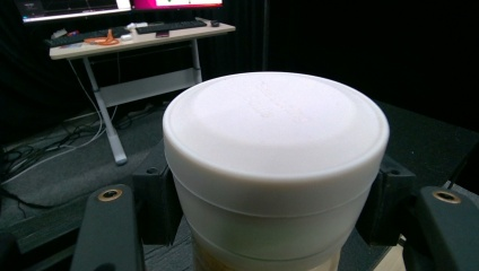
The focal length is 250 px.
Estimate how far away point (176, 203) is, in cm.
8.2
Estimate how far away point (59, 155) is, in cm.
169.4
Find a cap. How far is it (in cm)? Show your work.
Pixel: (271, 147)
Opposite edges: (165, 144), (385, 144)
Apparent span = 385 - 165 = 220 px
Real span ≈ 5.6 cm
Distance = focal length · real span / apparent span = 250 · 5.6 / 220 = 6.4 cm
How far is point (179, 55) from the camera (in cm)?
189.0
